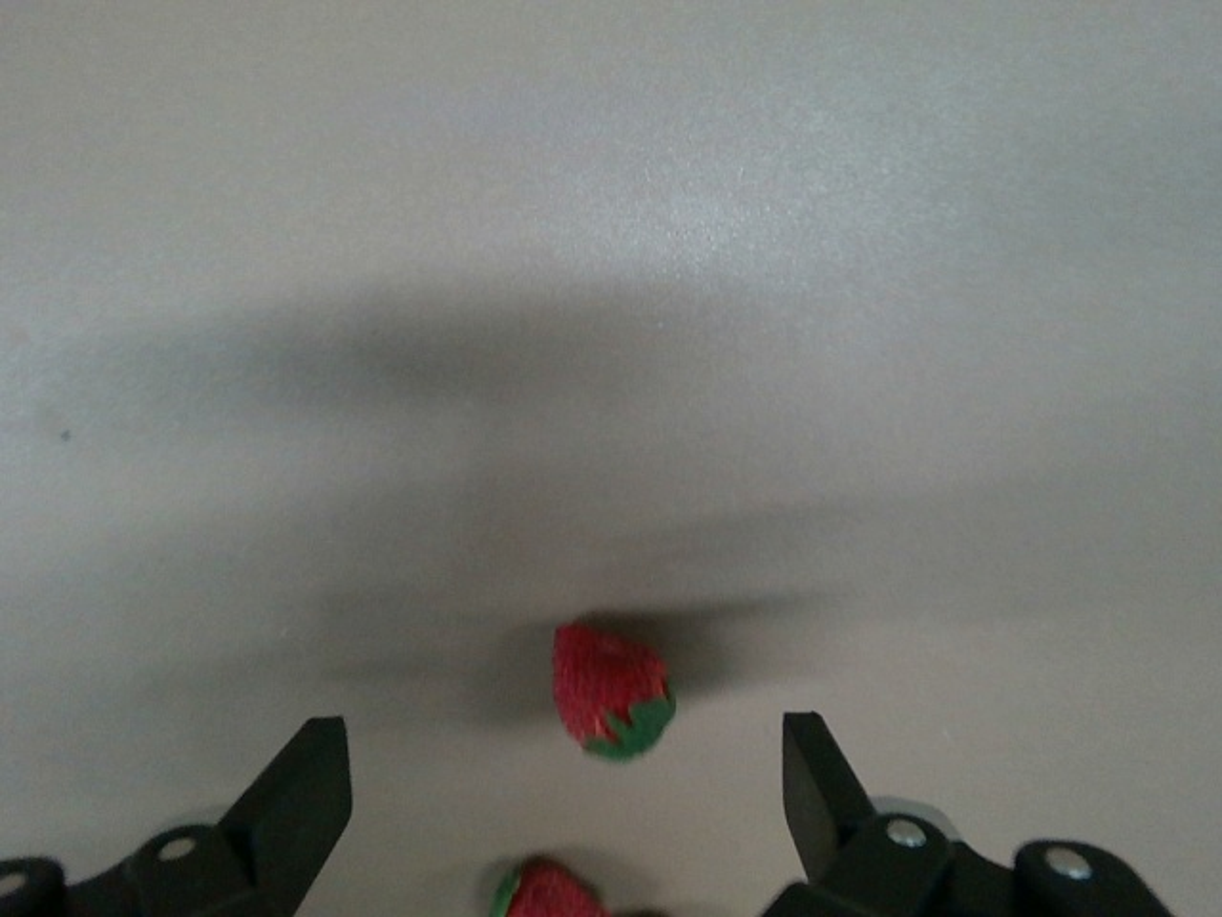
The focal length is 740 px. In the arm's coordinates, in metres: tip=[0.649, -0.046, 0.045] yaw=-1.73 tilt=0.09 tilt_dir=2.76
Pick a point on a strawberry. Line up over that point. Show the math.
Strawberry: pixel (608, 679)
Going straight down, the gripper lands at: (578, 642)
Offset right in the picture ≈ 0.008 m
Offset up in the picture ≈ -0.006 m
Picture right, in the arm's axes = (cos(yaw), sin(yaw)) = (cos(-1.73), sin(-1.73)) = (-0.159, -0.987)
Picture up, in the arm's axes = (-sin(yaw), cos(yaw)) = (0.987, -0.159)
Move = offset right × picture right + offset up × picture up = 0.008 × (-0.159, -0.987) + (-0.006) × (0.987, -0.159) = (-0.007, -0.007) m
New position = tip + move = (0.649, -0.046) + (-0.007, -0.007) = (0.642, -0.053) m
Length of the move = √((-0.007)² + (-0.007)²) = 0.010 m
Lined up to begin with (within 0.02 m)? 0.010 < 0.02, so yes
